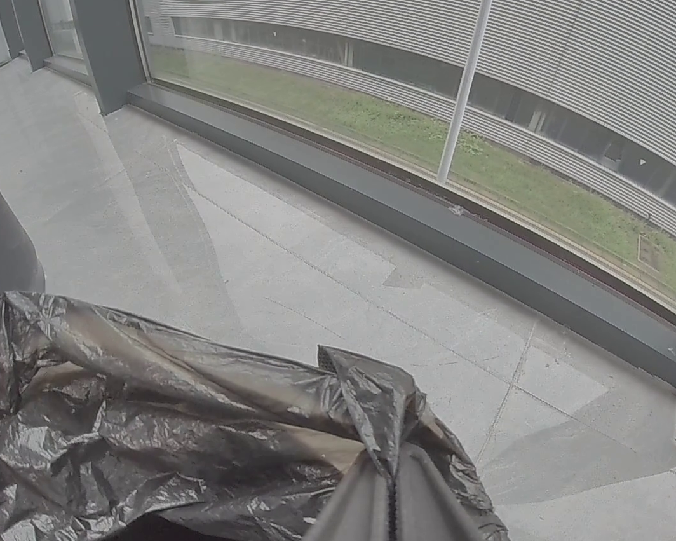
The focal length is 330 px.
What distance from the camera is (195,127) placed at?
685 millimetres

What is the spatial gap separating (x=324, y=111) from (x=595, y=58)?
42.5cm

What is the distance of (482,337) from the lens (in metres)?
0.386

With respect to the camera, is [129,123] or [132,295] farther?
[129,123]

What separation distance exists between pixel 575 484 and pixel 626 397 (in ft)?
0.492

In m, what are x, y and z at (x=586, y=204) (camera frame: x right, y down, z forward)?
(0.326, -0.090, 0.356)

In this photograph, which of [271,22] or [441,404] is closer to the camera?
[441,404]

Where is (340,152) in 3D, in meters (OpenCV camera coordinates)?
(0.001, -0.208, 0.566)

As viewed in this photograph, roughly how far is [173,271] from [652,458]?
0.692 meters

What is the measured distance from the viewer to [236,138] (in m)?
0.616

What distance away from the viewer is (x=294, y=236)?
499mm

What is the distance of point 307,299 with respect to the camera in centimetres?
42.7

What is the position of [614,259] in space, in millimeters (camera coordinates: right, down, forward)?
(390, -17, 368)

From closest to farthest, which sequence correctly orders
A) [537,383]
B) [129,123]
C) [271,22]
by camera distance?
[537,383] → [271,22] → [129,123]

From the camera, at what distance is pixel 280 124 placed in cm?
62.3

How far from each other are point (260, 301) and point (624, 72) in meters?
0.512

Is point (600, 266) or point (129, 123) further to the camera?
point (129, 123)

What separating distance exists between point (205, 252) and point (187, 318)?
0.370ft

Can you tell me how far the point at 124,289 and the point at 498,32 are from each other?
0.589 meters

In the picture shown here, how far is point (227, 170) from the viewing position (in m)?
0.611

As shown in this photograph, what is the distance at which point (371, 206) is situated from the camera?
49.8 centimetres

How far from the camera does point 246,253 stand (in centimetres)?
47.6

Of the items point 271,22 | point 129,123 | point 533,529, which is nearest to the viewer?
point 533,529
